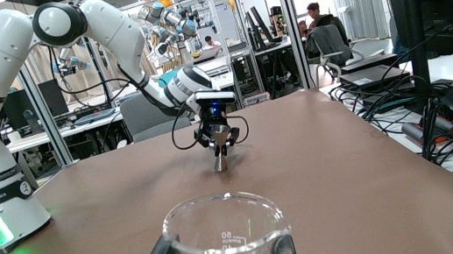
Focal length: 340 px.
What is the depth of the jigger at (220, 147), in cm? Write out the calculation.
Physical size: about 13.0 cm
Opposite edges: (220, 124), (220, 171)
Size in pixels = 171 - 124 = 47 px
Depth = focal length * physical size / size in pixels = 340 * 13.0 / 47 = 94.0 cm
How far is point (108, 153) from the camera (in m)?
1.54
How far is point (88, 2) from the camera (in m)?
0.87
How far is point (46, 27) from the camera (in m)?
0.81
